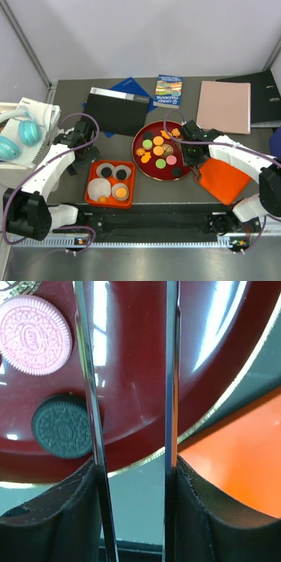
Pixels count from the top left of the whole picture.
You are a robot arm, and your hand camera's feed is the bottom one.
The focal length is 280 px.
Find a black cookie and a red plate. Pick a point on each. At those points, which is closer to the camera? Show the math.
Black cookie: pixel (61, 426), depth ≈ 18.1 cm
Red plate: pixel (222, 332), depth ≈ 15.8 cm
Compare the depths: 15.8 < 18.1
Answer: red plate
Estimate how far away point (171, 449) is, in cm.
13.9
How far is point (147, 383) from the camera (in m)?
0.177
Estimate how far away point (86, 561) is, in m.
0.091
